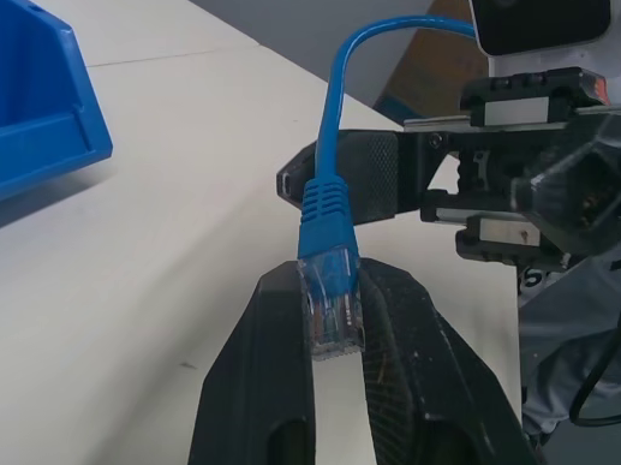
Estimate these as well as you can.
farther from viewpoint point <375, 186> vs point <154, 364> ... Point <154, 364>
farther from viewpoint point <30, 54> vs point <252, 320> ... Point <30, 54>
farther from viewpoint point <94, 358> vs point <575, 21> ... Point <94, 358>
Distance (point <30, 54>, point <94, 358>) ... 151 millimetres
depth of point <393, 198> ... 172 millimetres
